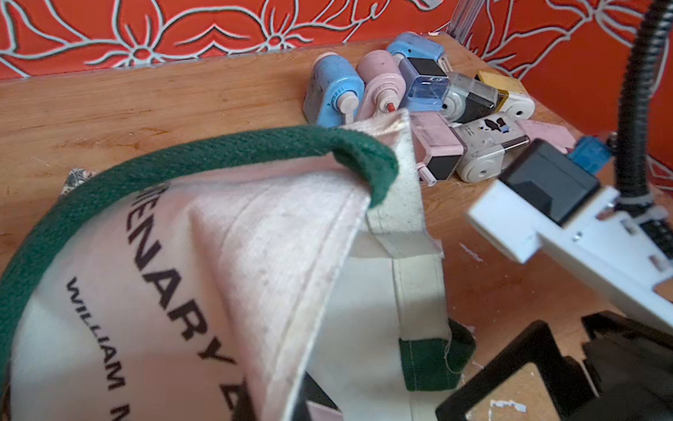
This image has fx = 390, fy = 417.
I want the one farther from the camera, the spot at pixel (110, 302) or the spot at pixel (44, 44).
Answer:
The spot at pixel (44, 44)
Quick one: the spot at pixel (273, 297) or the spot at pixel (0, 129), which is farther out from the camera?
Answer:
The spot at pixel (0, 129)
Could you check which is nearer to the camera, the spot at pixel (466, 132) or the spot at pixel (469, 302)?
Answer:
The spot at pixel (469, 302)
Looking at this photo, what's the depth of the spot at pixel (266, 3) in inches? Roughly is fine.
Answer:
23 inches
